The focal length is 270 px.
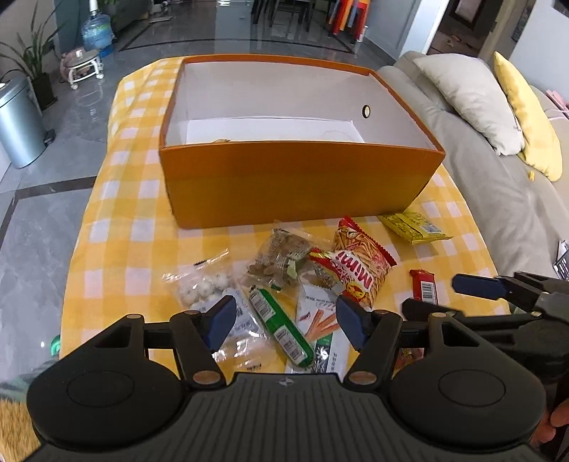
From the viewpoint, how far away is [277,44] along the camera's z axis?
1.741 m

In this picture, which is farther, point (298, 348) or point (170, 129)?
point (170, 129)

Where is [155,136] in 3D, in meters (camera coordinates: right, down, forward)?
(-0.198, -0.154, 0.347)

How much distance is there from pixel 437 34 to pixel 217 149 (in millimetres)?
3513

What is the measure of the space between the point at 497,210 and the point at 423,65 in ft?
1.648

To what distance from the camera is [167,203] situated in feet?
0.947

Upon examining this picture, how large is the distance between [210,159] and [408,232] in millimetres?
227

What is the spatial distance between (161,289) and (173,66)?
541mm

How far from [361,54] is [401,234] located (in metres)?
2.472

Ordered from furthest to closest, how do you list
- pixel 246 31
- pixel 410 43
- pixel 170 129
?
pixel 246 31 > pixel 410 43 > pixel 170 129

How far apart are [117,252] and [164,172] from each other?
0.370 feet

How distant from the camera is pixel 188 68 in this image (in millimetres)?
295

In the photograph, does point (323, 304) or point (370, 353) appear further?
point (323, 304)

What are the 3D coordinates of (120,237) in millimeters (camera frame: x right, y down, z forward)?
(-182, 0, 251)

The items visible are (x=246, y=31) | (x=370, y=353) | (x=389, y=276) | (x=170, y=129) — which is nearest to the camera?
(x=370, y=353)

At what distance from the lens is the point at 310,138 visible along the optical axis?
1.287 feet

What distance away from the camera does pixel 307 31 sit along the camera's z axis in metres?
2.120

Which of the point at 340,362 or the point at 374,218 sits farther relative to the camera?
the point at 374,218

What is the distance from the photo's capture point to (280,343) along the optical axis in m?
0.210

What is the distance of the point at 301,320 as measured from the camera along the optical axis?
0.787ft

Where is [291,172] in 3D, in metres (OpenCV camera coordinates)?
(0.005, -0.059, 0.233)

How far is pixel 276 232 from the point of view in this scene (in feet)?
0.867

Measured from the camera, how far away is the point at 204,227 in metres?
0.279
